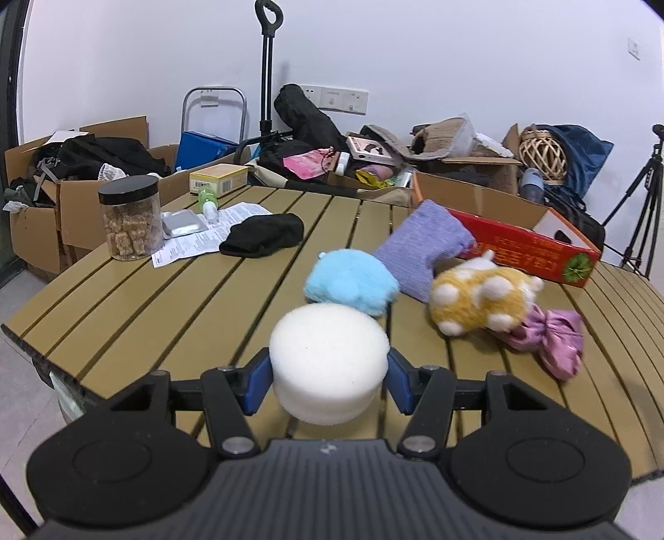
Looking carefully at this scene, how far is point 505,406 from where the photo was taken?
7.2cm

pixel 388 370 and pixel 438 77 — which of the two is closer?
pixel 388 370

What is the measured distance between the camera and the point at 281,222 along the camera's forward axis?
400 mm

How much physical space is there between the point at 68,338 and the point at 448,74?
1.244m

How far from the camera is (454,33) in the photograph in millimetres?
796

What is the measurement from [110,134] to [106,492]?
1.672m

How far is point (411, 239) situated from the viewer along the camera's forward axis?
1.164ft

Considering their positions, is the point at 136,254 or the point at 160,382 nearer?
the point at 160,382

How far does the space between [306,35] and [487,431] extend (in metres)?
1.266

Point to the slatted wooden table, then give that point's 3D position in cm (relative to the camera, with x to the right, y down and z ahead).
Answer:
(166, 315), at (-15.8, 3.6, 26.9)

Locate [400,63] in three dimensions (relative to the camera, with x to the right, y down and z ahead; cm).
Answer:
(25.2, -77.2, 90.4)

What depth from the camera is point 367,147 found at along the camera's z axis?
0.760 metres

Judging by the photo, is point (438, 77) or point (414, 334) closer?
point (414, 334)

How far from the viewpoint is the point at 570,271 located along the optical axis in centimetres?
39.3

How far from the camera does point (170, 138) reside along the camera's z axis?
45.76 inches

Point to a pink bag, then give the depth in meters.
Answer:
(552, 341), 0.234 meters

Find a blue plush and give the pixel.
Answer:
(351, 281)

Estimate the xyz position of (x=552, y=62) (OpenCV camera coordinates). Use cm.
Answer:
(86.8, -84.1, 74.1)

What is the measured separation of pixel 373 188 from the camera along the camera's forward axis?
2.240ft

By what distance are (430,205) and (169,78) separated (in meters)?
1.305

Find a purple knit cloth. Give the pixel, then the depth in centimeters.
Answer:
(428, 248), 34.1 centimeters

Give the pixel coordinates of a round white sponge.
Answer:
[328, 365]

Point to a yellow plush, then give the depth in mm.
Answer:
[481, 299], 245 mm
